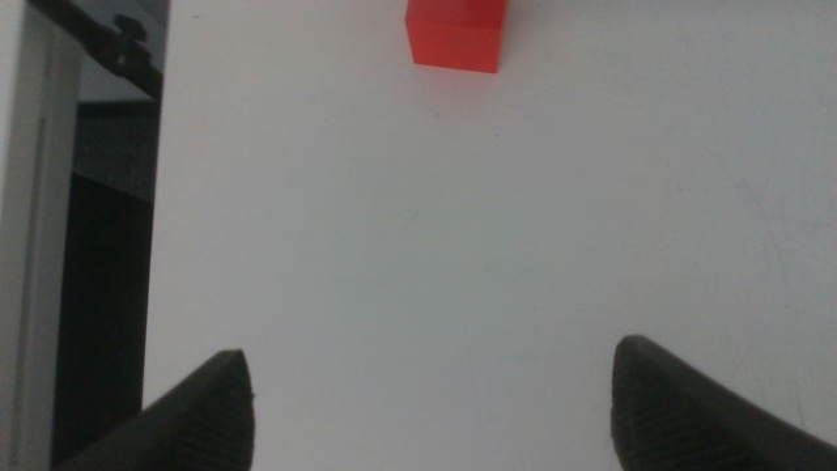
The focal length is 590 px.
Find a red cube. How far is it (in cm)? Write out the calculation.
Location: (454, 26)
Endpoints: (409, 36), (501, 36)
Span in the image = 501 - 409 = 92 px
Actual span ≈ 4.9 cm
Distance from the camera = focal length * actual span / span in the image = 590 * 4.9 / 92 = 31.4 cm
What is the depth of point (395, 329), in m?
0.329
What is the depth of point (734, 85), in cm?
32.8
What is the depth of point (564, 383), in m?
0.316
